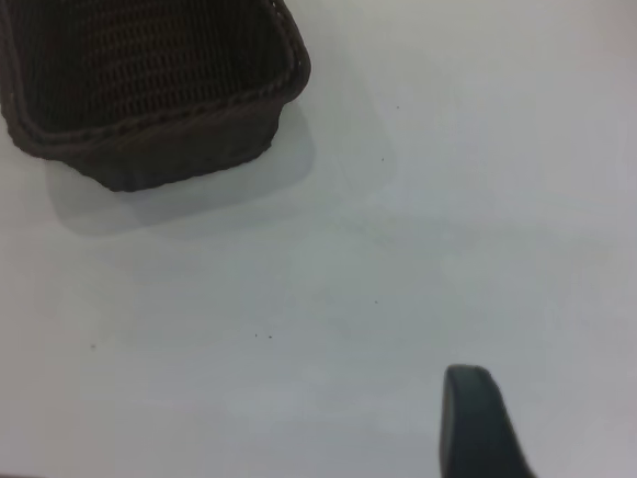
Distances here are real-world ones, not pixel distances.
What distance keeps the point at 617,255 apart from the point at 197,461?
1.088 feet

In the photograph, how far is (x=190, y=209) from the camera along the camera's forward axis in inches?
19.97

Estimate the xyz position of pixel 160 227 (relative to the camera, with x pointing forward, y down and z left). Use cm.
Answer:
(49.8, -0.9, 11.8)

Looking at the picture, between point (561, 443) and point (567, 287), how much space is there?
11.3cm

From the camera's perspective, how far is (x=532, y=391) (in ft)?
1.447

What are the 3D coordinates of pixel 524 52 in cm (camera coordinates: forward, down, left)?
(60.3, -16.7, -18.4)

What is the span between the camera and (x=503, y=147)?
54.7 centimetres

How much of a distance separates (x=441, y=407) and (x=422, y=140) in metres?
0.222

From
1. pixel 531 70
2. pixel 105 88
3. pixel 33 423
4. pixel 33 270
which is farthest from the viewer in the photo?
pixel 531 70

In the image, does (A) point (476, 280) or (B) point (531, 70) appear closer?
(A) point (476, 280)

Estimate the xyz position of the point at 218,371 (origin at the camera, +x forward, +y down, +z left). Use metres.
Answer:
(0.442, 0.088, 0.066)

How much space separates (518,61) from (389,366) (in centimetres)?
31.3

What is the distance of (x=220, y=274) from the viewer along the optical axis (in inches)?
18.86

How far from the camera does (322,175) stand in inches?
20.75

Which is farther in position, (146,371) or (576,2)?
(576,2)

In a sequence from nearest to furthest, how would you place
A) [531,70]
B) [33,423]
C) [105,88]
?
[33,423]
[105,88]
[531,70]

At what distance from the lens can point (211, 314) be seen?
0.463 m

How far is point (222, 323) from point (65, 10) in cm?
29.7

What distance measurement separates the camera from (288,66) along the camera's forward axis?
439 mm

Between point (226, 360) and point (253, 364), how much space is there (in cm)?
1.9

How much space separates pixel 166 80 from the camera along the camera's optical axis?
1.785ft

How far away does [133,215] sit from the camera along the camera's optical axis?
0.503 metres

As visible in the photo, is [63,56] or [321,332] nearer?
[321,332]
